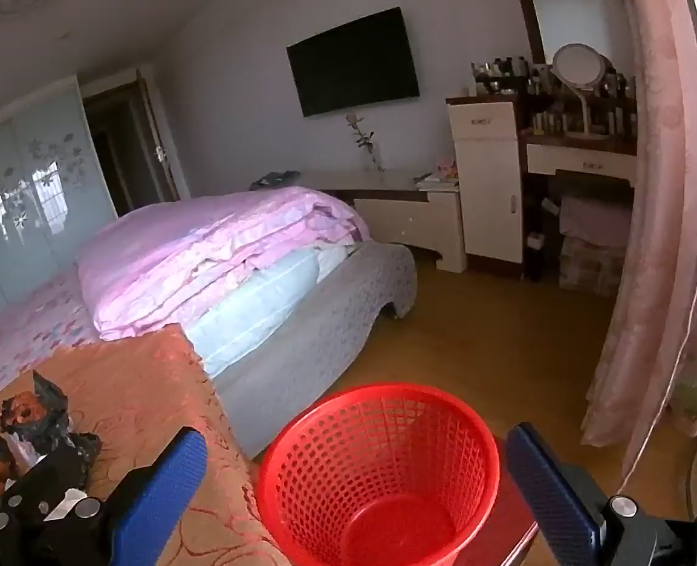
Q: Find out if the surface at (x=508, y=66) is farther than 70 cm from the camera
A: Yes
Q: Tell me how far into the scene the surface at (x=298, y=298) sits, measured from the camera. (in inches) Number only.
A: 43.3
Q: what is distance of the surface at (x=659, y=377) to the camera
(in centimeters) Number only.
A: 43.7
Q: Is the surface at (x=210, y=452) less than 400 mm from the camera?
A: Yes
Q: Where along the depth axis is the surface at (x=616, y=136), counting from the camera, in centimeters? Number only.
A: 103.6
